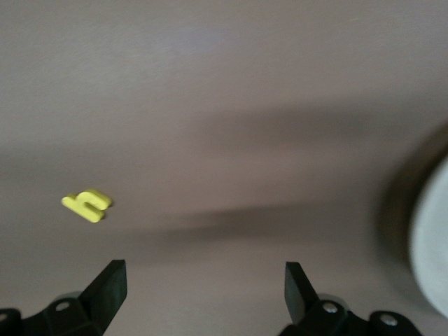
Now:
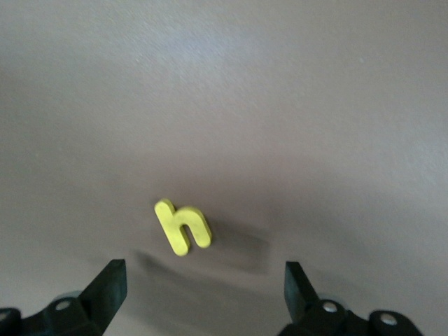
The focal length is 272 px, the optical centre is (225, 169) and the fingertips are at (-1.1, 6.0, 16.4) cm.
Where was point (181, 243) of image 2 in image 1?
[92, 215]
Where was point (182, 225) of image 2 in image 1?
[84, 203]
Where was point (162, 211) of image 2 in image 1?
[67, 201]
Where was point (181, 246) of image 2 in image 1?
[93, 216]
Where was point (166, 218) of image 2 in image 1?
[73, 204]
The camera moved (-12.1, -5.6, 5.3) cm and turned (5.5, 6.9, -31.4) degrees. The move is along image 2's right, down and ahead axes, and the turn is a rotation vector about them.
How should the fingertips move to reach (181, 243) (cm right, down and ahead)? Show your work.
In image 1: (92, 215)
Lens distortion: small
Corrected for the turn = (92, 215) rotated by (-5.5, -6.9, 31.4) degrees = (37, 153)
Shift in x = 37 - 181 = -144 px
Pixels from centre = 37 - 225 = -188 px
Depth = (focal length * move right - pixels from centre * move ahead) / shift = (272 * (-12.1) - (-188) * 5.3) / (-144) = (-3291.2 - (-996.4)) / (-144) = -2294.8 / (-144) = 15.9 cm
Right of the camera = (x - centre x) * depth / focal length = (181 - 225) * 15.9 / 272 = -2.6 cm
Down from the camera = (y - centre y) * depth / focal length = (243 - 169) * 15.9 / 272 = 4.3 cm
Offset = (right, down, depth) - fingertips = (-2.6, 4.3, 15.9) - (-1.1, 6.0, 16.4) = (-1.5, -1.7, -0.5) cm
Is that point where the fingertips would close? maybe
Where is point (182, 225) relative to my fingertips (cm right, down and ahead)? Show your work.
In image 1: (84, 203)
Lens distortion: small
Corrected for the turn = (84, 203) rotated by (-5.5, -6.9, 31.4) degrees = (36, 138)
Shift in x = 36 - 182 = -146 px
Pixels from centre = 36 - 225 = -189 px
Depth = (focal length * move right - pixels from centre * move ahead) / shift = (272 * (-12.1) - (-189) * 5.3) / (-146) = (-3291.2 - (-1001.7)) / (-146) = -2289.5 / (-146) = 15.7 cm
Right of the camera = (x - centre x) * depth / focal length = (182 - 225) * 15.7 / 272 = -2.5 cm
Down from the camera = (y - centre y) * depth / focal length = (225 - 169) * 15.7 / 272 = 3.2 cm
Offset = (right, down, depth) - fingertips = (-2.5, 3.2, 15.7) - (-1.1, 6.0, 16.4) = (-1.4, -2.8, -0.7) cm
Is that point where the fingertips would close? no
